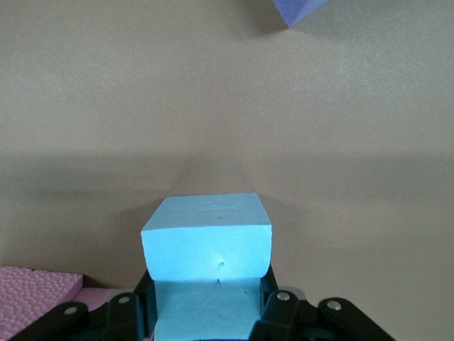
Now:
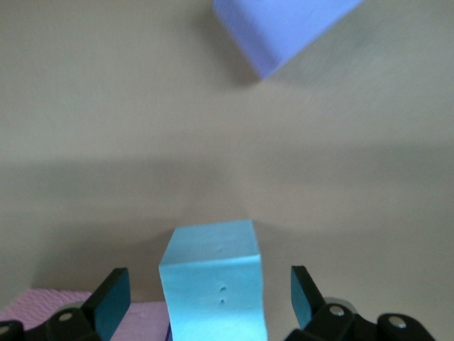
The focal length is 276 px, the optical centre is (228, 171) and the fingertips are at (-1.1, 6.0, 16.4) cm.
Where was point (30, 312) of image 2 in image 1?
out of view
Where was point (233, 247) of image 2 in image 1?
[236, 215]
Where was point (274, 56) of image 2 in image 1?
out of view
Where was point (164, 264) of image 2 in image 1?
[149, 229]
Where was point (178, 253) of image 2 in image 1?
[167, 218]
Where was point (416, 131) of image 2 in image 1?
out of view
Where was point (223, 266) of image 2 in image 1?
[224, 232]
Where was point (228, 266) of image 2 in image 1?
[229, 232]
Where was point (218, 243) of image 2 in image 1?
[218, 211]
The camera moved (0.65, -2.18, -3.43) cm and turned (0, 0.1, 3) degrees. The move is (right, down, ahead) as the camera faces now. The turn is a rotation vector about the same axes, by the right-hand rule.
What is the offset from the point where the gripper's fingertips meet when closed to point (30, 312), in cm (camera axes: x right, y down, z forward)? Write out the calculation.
Match in image 1: out of view, so can't triangulate
Depth ≈ 21.9 cm
Right of the camera ≈ -16.0 cm
Down from the camera ≈ 11.3 cm
From the fingertips = (right, down, depth) - fingertips = (-16.0, 11.3, 21.9) - (-1.1, 6.0, 16.4) = (-14.9, 5.3, 5.5) cm
Between the fingers? no
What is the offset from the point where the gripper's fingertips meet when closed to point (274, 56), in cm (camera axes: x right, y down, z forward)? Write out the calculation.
Match in image 1: out of view, so can't triangulate
Depth ≈ 14.4 cm
Right of the camera = (x - centre x) * depth / focal length = (274 - 228) * 14.4 / 276 = 2.4 cm
Down from the camera = (y - centre y) * depth / focal length = (56 - 171) * 14.4 / 276 = -6.0 cm
From the fingertips = (right, down, depth) - fingertips = (2.4, -6.0, 14.4) - (-1.1, 6.0, 16.4) = (3.5, -12.0, -2.0) cm
Between the fingers? no
